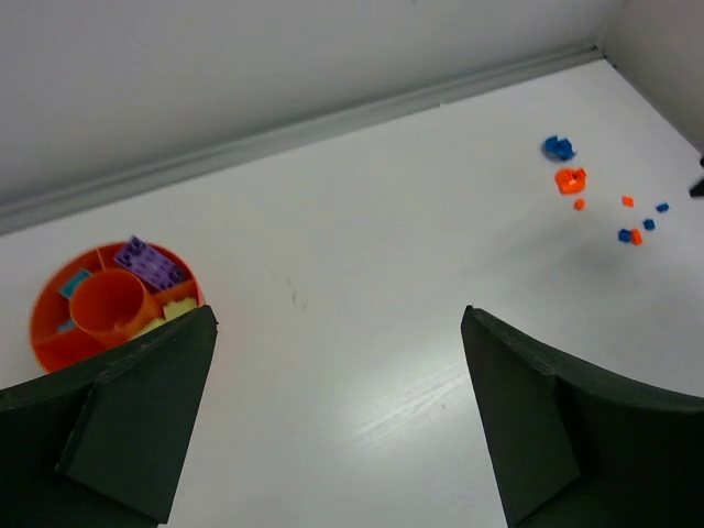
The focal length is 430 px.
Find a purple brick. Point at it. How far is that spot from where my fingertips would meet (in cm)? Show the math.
Where the fingertips would meet: pixel (336, 318), depth ≈ 14.9 cm
Purple brick: pixel (138, 257), depth ≈ 41.5 cm
Forward = object depth − fingertip depth = 41.5 − 14.9 = 26.6 cm
Right of the fingertips ≈ -20.5 cm
Down from the fingertips ≈ -2.5 cm
Total distance = √(forward² + right² + down²) = √(26.6² + (-20.5)² + (-2.5)²) = 33.7 cm
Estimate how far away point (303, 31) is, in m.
0.551
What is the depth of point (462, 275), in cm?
57.1
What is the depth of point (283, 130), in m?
0.655
